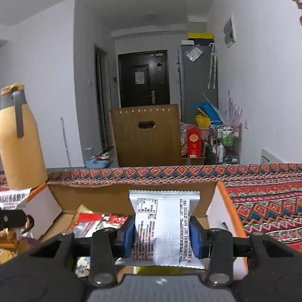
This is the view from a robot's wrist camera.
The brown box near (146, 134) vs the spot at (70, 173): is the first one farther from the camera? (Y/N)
Y
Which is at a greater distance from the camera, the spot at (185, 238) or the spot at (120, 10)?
the spot at (120, 10)
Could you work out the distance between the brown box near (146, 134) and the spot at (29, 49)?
about 2.751 m
